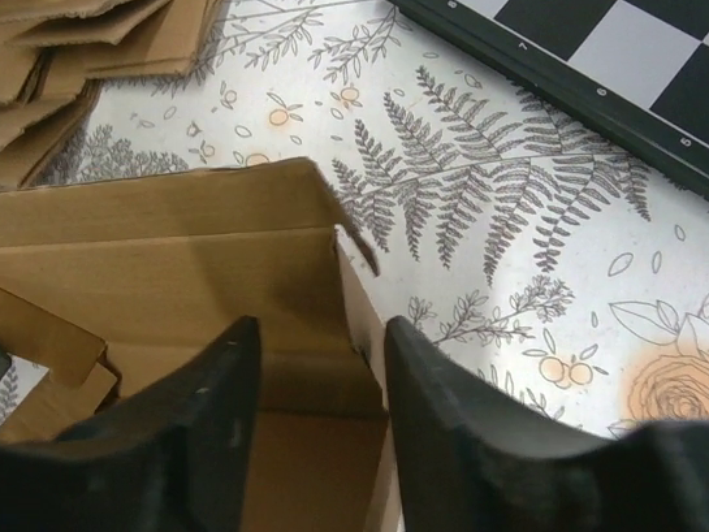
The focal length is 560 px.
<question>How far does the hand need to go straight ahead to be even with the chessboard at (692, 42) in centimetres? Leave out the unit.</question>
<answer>12.1</answer>
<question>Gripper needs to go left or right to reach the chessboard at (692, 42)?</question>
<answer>right</answer>
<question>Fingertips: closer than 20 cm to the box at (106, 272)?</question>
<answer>Yes</answer>
